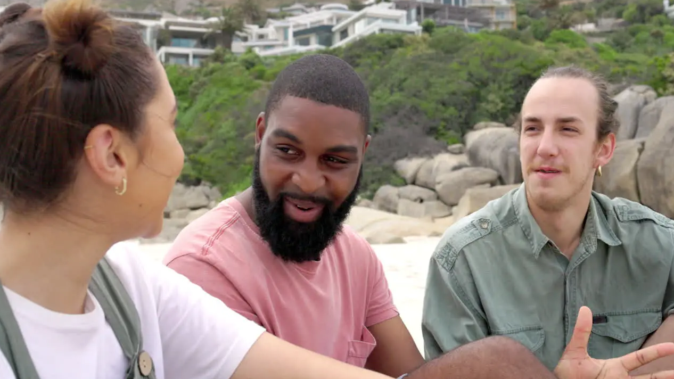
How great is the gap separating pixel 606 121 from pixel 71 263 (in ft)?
7.79

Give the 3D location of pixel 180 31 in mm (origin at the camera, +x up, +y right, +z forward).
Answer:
(11100, -11025, 46022)

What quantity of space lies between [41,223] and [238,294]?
2.76ft

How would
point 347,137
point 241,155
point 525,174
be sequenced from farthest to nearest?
point 241,155
point 525,174
point 347,137

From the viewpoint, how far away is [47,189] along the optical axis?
1242 millimetres

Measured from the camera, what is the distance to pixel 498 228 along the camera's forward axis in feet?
9.08

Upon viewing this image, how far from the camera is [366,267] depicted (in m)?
2.44

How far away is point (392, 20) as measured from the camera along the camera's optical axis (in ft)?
135

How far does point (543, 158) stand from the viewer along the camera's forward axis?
2.70 meters

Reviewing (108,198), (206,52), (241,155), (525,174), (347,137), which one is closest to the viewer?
(108,198)

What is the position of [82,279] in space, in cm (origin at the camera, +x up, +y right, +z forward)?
(-18, -52, 133)

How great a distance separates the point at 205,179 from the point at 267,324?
20.1 meters

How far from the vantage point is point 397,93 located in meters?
21.8

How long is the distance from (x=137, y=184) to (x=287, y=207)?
3.01 ft

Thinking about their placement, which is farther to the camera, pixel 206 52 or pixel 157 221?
pixel 206 52

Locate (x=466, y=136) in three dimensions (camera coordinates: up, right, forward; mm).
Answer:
(1615, 3935, 19956)

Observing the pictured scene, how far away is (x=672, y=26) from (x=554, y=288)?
110ft

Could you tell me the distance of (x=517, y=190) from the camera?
2887 millimetres

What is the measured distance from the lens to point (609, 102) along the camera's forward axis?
2917mm

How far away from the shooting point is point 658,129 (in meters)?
12.5

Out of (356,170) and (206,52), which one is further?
(206,52)

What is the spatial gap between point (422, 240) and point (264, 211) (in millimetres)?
9905
